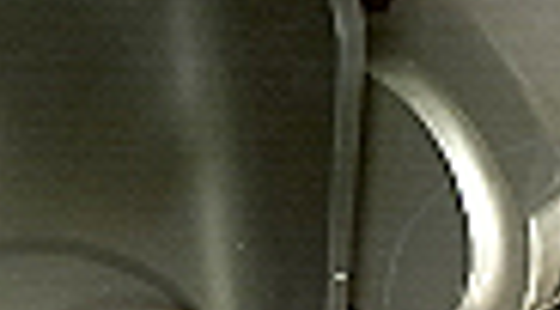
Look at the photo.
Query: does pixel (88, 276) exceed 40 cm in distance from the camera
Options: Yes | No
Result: No
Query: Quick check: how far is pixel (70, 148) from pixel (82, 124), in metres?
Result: 0.008 m
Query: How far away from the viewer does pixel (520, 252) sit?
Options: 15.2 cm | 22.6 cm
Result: 15.2 cm
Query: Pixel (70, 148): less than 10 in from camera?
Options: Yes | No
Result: Yes
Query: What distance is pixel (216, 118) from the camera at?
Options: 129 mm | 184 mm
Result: 184 mm
